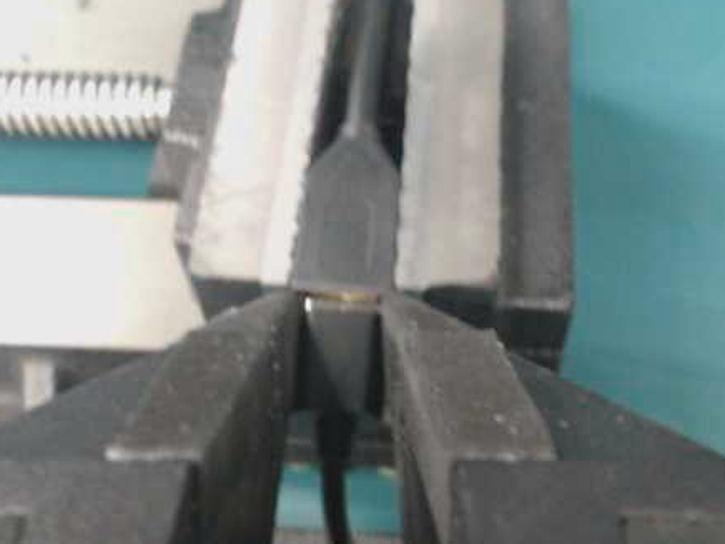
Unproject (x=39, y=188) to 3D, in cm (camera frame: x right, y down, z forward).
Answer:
(-8.0, -2.1, 26.9)

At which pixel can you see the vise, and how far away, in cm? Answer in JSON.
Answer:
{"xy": [52, 258], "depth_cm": 22.1}

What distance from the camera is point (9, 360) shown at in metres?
0.212

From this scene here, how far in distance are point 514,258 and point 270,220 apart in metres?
0.045

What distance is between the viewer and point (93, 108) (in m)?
0.233

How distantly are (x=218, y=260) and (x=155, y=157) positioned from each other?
0.077 m

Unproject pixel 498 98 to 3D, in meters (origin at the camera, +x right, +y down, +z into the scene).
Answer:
(0.026, -0.033, 0.211)

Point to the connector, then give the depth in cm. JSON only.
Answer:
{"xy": [348, 217], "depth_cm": 19.2}

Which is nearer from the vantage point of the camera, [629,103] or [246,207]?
[246,207]

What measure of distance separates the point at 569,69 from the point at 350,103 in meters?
0.049

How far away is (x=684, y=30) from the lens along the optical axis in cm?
31.3

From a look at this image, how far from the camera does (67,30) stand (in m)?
0.282

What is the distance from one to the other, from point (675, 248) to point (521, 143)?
2.73 inches

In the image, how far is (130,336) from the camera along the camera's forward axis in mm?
209

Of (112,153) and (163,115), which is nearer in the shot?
(163,115)

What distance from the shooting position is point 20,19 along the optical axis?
0.284 m

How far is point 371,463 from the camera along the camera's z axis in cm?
21.6

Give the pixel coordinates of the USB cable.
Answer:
[345, 541]

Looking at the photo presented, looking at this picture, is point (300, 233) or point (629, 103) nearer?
point (300, 233)

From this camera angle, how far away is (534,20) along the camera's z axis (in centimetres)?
23.6
